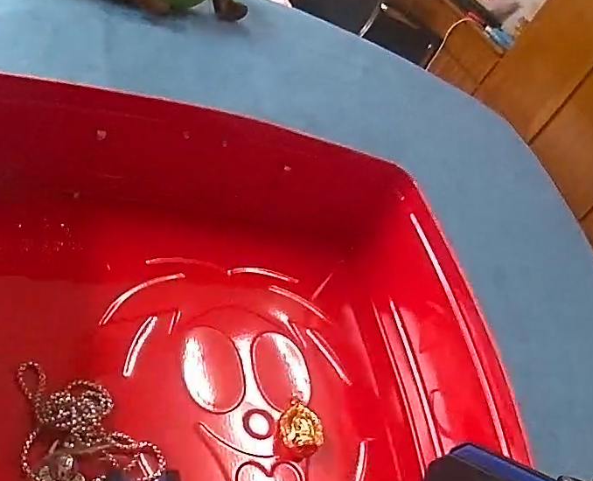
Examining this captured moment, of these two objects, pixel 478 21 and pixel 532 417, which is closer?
pixel 532 417

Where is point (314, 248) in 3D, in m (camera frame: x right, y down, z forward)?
(0.011, 0.005, 0.320)

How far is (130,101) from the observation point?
223 millimetres

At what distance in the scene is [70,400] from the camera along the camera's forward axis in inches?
7.19

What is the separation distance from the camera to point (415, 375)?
0.279 m

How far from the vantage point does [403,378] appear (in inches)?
11.10

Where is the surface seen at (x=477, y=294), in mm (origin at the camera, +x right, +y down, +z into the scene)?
(144, 35, 407)

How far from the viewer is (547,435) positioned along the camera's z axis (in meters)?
0.353

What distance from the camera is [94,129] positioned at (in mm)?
225

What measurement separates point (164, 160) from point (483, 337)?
174 millimetres

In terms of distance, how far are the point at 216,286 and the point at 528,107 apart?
2013mm

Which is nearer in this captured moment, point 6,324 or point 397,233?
point 6,324

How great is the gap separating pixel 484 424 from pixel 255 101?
11.10 inches

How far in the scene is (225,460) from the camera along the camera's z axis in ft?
0.667

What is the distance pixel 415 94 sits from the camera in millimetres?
650

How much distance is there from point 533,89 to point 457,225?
176.1 cm

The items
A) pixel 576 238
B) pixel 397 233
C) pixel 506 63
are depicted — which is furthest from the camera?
pixel 506 63

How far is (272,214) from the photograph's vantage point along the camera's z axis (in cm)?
29.7

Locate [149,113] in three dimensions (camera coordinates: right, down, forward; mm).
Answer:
(-62, -58, 231)

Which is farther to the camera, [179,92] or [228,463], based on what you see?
[179,92]

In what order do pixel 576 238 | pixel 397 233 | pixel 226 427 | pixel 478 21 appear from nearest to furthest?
1. pixel 226 427
2. pixel 397 233
3. pixel 576 238
4. pixel 478 21

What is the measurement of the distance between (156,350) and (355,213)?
0.484ft

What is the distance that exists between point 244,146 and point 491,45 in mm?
2180
